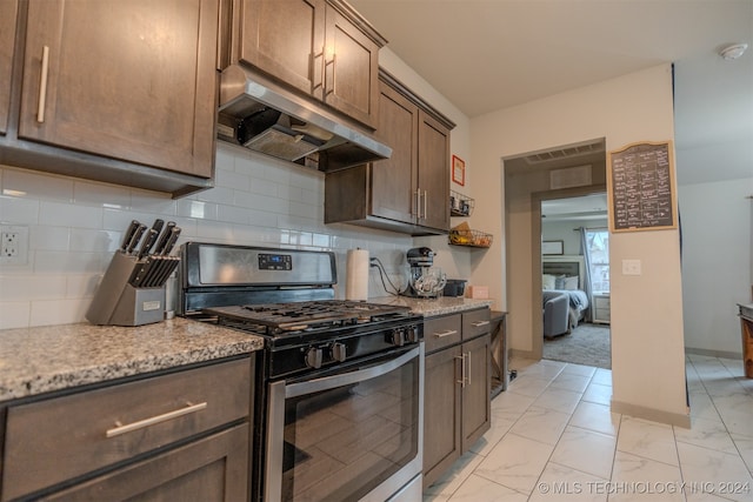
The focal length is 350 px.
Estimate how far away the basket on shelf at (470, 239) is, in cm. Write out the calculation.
Edges: (448, 236), (492, 240)
True size ≈ 40.2 cm
Size in pixels = √((492 - 448)² + (240 - 236)²) = 44 px
Distance from the camera = focal length · true size / size in pixels = 350 · 40.2 / 44 = 319.8 cm
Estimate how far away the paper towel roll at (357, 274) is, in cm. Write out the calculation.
Edges: (358, 248), (356, 300)
True size ≈ 29.9 cm
Size in pixels = √((358 - 356)² + (300 - 248)²) = 52 px
Distance from the camera = focal length · true size / size in pixels = 350 · 29.9 / 52 = 201.2 cm
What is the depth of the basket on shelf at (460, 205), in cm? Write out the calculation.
Edges: (455, 191), (455, 216)
True size ≈ 22.3 cm
Size in pixels = 216 - 191 = 25 px
Distance from the camera = focal length · true size / size in pixels = 350 · 22.3 / 25 = 312.2 cm
